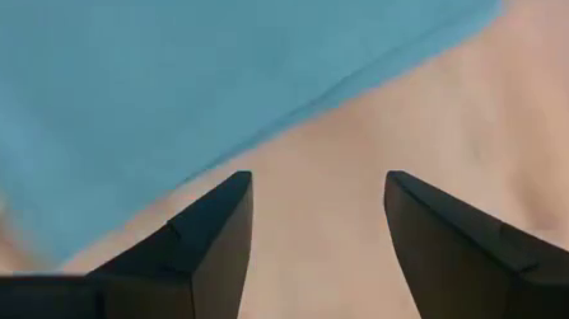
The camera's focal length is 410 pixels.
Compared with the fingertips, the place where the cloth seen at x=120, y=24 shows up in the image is higher.
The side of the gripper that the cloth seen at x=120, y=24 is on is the left.
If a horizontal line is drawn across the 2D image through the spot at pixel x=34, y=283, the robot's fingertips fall above it.
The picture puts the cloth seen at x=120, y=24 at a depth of 15 cm.
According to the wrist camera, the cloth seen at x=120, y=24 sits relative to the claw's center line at 3 cm up.
